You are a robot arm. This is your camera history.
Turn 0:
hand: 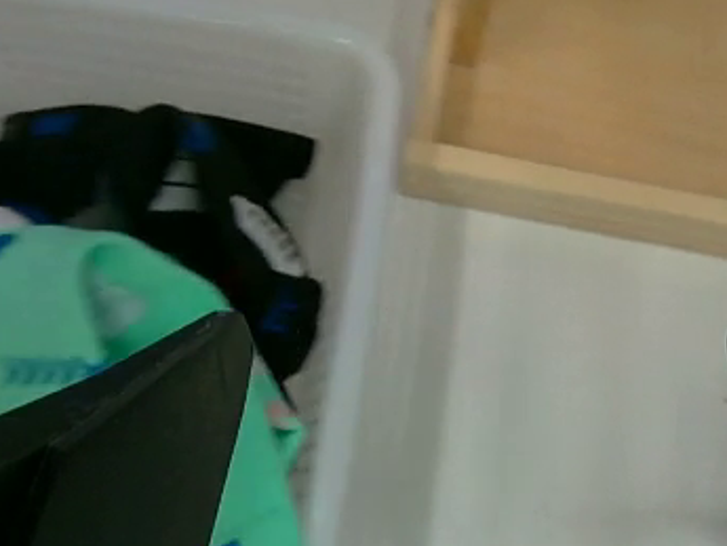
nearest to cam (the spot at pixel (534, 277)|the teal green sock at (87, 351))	teal green sock at (87, 351)
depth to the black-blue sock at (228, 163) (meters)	0.384
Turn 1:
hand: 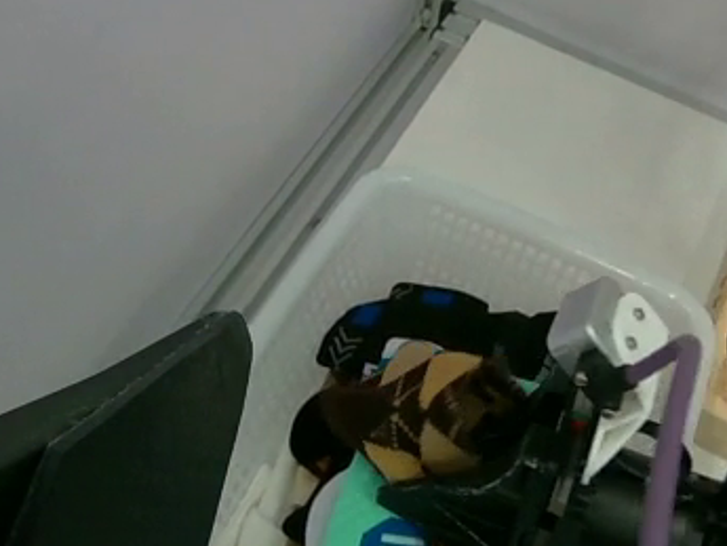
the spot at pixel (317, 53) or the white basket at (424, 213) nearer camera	white basket at (424, 213)
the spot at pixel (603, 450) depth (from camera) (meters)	0.344
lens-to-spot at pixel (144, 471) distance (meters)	0.113
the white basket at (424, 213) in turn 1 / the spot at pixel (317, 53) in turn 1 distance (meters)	0.185
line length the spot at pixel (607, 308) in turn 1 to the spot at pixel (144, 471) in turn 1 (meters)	0.257
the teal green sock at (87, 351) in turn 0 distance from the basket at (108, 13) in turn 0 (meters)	0.182
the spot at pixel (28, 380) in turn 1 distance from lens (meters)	0.524
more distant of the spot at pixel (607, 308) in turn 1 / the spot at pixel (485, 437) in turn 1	spot at pixel (485, 437) in turn 1
